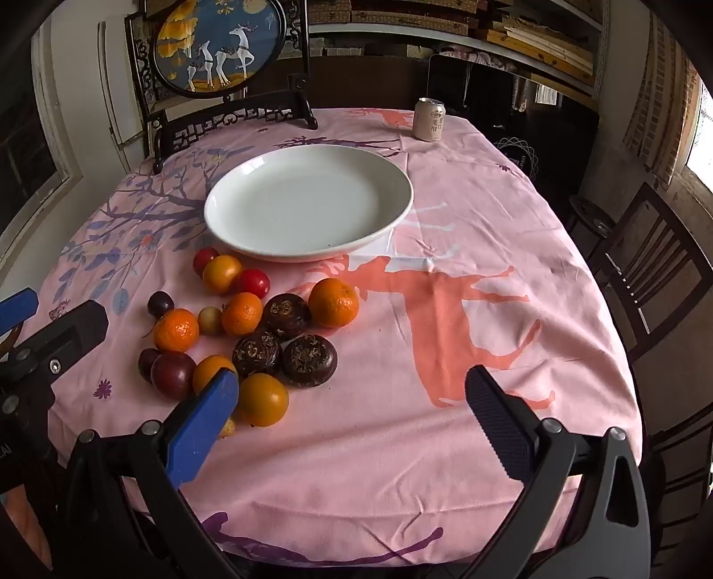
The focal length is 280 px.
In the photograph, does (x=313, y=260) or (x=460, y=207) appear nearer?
(x=313, y=260)

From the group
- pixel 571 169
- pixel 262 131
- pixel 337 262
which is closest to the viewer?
pixel 337 262

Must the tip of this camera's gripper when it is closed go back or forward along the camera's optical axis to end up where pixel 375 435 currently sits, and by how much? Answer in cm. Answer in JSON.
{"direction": "forward", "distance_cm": 4.1}

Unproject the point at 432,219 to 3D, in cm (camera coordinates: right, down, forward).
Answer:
(9.7, -8.9, 32.1)

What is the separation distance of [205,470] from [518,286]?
1.080 feet

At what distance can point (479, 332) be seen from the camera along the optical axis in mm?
223

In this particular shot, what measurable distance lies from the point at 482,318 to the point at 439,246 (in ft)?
0.322

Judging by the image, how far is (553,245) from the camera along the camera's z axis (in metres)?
0.293

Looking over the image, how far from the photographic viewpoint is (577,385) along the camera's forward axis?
17.9 cm

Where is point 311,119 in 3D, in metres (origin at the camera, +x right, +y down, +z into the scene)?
(-0.094, -0.392, 0.534)

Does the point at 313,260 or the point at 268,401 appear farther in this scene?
the point at 313,260

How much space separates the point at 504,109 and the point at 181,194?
2736mm

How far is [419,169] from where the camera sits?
0.401 metres

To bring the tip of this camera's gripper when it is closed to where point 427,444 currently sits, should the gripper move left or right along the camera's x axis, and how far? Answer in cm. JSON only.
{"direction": "right", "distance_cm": 5.0}

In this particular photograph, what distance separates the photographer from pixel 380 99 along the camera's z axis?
1.014m

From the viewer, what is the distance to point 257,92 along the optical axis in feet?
3.299

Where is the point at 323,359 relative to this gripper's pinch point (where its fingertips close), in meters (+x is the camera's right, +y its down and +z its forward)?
(-0.022, 0.012, 0.060)

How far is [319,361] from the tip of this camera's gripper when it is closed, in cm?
6.5

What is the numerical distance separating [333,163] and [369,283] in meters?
0.228

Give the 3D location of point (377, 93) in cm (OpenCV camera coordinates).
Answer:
(10.8, -88.7, 99.5)

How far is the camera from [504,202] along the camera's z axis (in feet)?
1.158

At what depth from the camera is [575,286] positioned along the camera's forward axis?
9.77 inches

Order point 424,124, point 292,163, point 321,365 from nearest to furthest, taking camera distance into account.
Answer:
point 321,365, point 292,163, point 424,124

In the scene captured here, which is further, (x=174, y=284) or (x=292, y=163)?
(x=292, y=163)

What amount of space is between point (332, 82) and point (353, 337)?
1233mm

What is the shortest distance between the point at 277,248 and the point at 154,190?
0.361m

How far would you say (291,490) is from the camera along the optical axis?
140 millimetres
